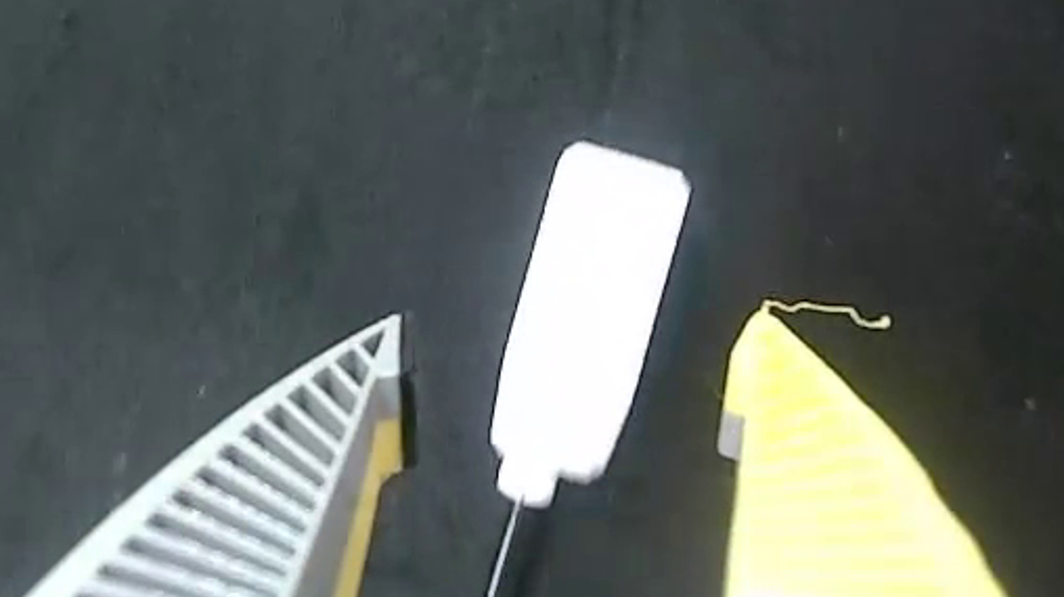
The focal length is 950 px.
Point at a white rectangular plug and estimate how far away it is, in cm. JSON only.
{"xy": [591, 260], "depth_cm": 15.0}
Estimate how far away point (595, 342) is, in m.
0.150
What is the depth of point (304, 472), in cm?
9.6
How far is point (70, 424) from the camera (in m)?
0.188
